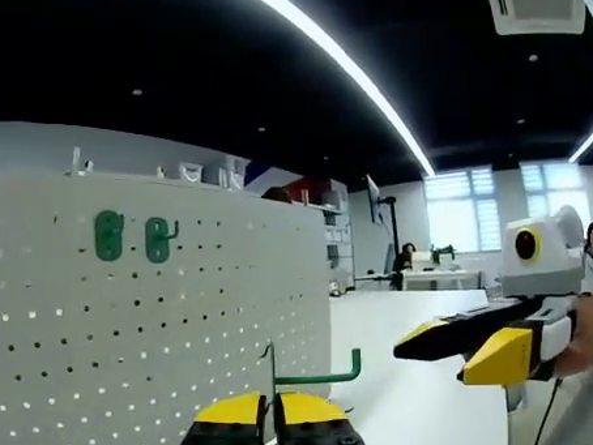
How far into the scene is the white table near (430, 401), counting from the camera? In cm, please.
40.0
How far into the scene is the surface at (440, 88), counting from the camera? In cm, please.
275.4
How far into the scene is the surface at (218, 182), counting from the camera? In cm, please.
296.1
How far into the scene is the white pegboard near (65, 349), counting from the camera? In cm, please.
14.9
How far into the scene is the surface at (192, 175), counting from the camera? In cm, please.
265.1
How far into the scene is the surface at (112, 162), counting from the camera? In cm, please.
237.6
